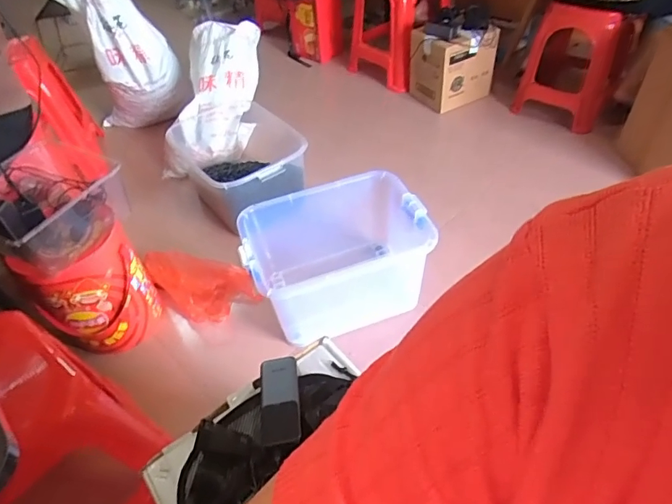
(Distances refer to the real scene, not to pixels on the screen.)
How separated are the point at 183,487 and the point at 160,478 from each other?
49 millimetres

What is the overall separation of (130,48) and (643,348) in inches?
81.11

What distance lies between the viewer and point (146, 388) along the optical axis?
1.23 m

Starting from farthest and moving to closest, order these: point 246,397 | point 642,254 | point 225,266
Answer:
point 225,266
point 246,397
point 642,254

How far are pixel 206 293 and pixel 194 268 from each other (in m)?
0.08

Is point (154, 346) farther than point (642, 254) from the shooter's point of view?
Yes

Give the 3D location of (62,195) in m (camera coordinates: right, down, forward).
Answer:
(-0.726, -0.150, 1.250)

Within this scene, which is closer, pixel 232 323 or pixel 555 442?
pixel 555 442

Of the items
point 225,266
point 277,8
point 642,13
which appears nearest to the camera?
point 225,266

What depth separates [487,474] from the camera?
17.4cm

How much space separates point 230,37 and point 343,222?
0.97 metres

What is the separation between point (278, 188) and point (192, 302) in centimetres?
44.1

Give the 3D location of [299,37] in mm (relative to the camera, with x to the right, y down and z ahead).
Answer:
(-198, -1155, 2537)

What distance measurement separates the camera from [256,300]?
141.7 centimetres

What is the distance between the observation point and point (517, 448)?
6.31 inches

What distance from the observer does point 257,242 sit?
1.37m

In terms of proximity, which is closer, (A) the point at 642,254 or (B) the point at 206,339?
(A) the point at 642,254

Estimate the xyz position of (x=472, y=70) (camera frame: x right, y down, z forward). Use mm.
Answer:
(586, -780, 2024)

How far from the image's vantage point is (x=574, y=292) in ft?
0.51

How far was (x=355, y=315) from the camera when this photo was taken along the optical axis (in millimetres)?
1243

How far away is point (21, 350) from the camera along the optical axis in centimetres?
79.8

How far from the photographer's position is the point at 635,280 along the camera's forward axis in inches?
5.82

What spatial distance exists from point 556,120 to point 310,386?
1.78 m
